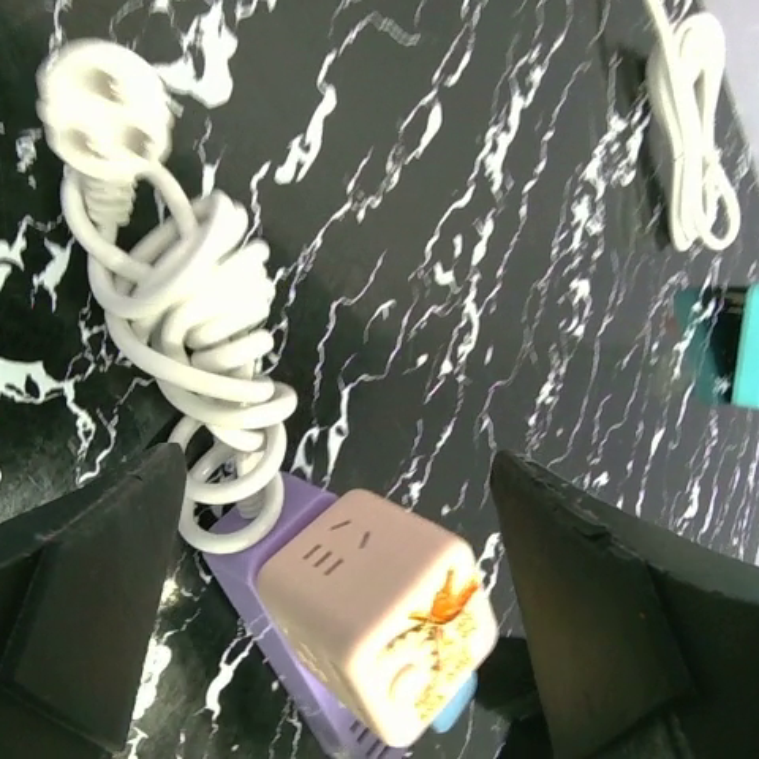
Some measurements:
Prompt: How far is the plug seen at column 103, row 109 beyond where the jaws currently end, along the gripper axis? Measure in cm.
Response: 8.9 cm

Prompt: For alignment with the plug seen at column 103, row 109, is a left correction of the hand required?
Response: Yes

